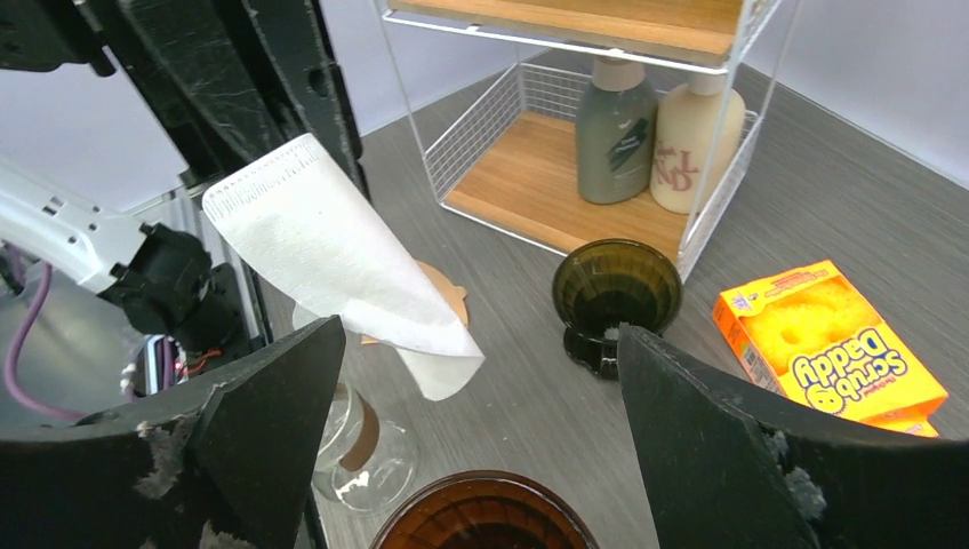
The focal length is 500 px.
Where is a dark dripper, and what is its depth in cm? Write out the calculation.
Pixel: (617, 286)
Edges: (564, 345), (657, 251)
Apparent size = sqrt((657 - 564)^2 + (345 - 251)^2) = 132 px
Actual size ≈ 12.2 cm
Distance from the camera = focal length * actual size / apparent size = 500 * 12.2 / 132 = 46.2 cm
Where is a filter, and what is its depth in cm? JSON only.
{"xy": [331, 252], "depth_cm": 14.1}
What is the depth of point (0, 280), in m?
0.689
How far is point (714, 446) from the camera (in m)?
0.086
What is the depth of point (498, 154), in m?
0.641
